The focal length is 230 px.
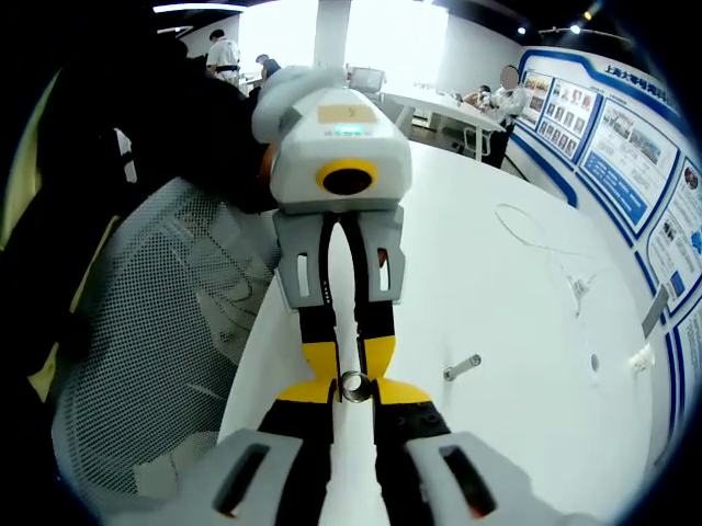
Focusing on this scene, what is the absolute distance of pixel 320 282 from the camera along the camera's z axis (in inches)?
5.61

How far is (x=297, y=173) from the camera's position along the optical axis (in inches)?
3.65

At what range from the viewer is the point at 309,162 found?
0.285ft

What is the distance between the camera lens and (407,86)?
7.507 feet

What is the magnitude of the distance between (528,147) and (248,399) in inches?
155.21

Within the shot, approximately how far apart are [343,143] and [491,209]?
0.509 metres

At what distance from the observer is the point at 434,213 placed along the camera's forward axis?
417mm

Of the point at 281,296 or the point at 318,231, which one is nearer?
the point at 318,231

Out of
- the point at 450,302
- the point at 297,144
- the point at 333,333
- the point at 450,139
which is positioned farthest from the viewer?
the point at 450,139

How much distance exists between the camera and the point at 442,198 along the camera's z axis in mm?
454

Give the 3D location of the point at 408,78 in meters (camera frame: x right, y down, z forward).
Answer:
(0.893, -3.211, 2.779)

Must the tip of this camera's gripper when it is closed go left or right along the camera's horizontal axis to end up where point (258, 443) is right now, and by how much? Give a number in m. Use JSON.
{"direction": "left", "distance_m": 0.032}

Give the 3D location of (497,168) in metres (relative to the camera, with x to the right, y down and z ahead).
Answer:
(1.535, -1.107, 1.969)

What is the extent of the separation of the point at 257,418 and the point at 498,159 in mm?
2677

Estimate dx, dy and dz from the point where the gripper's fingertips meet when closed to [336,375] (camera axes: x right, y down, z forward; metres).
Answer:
(-0.016, 0.004, 0.008)

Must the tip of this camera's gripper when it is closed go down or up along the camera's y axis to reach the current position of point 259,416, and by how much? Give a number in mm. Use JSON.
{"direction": "down", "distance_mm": 86}

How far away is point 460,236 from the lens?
385 mm

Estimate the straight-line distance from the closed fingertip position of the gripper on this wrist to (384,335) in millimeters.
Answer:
29

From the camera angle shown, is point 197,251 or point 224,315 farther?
point 224,315

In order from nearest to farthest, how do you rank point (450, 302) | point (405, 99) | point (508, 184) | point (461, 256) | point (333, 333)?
point (333, 333)
point (450, 302)
point (461, 256)
point (508, 184)
point (405, 99)

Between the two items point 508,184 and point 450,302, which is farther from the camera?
point 508,184

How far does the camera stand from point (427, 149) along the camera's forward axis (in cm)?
63.9

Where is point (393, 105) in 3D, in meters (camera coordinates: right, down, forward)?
(0.417, -1.801, 2.029)

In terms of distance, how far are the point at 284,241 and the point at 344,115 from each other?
83 mm

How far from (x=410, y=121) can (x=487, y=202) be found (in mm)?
2130

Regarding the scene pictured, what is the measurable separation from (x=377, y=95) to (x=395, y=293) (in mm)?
2987

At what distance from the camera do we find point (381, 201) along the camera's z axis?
0.425 feet
